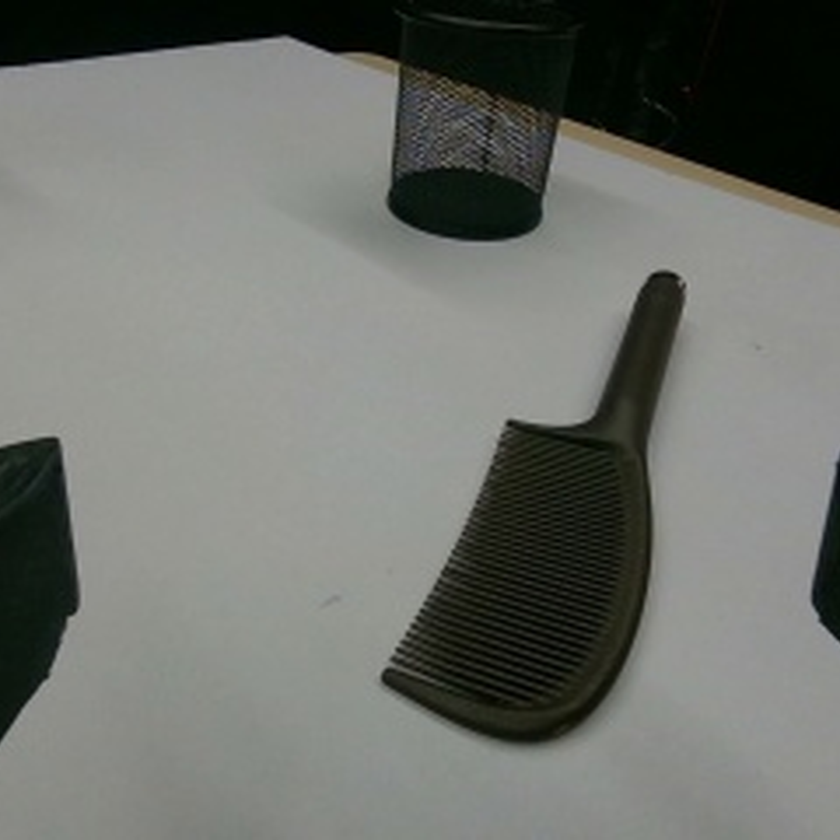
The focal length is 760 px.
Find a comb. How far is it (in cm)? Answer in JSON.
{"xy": [516, 649], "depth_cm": 18.6}
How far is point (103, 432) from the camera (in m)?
0.25
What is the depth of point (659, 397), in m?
0.27
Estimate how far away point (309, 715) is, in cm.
17.5
